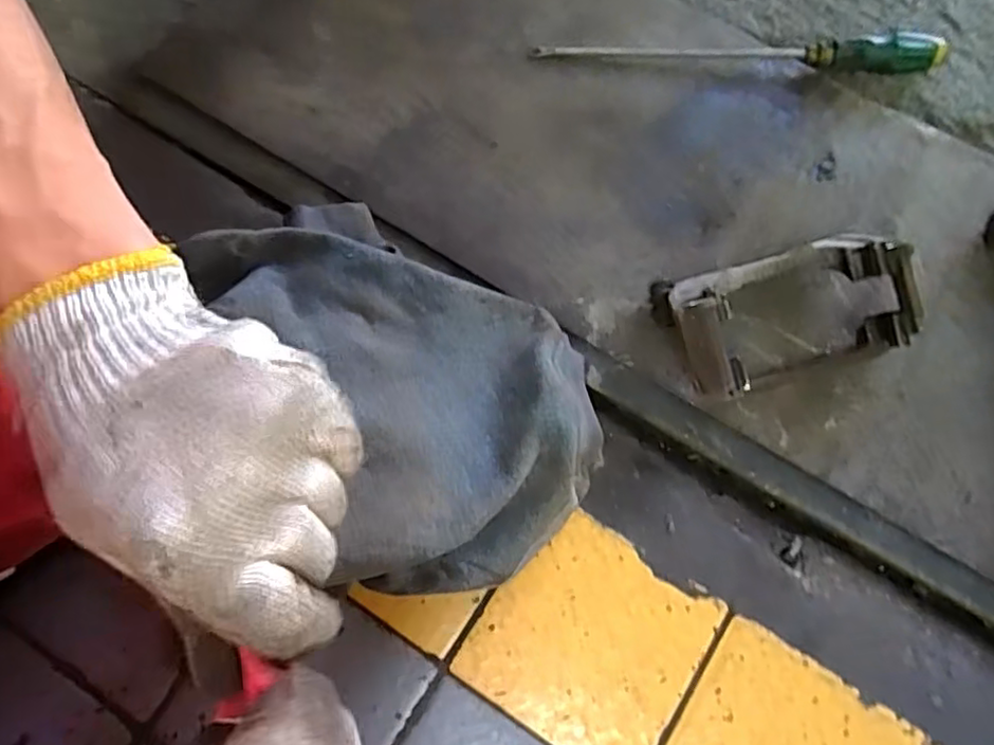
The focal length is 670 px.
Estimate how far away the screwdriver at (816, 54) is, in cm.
63.9
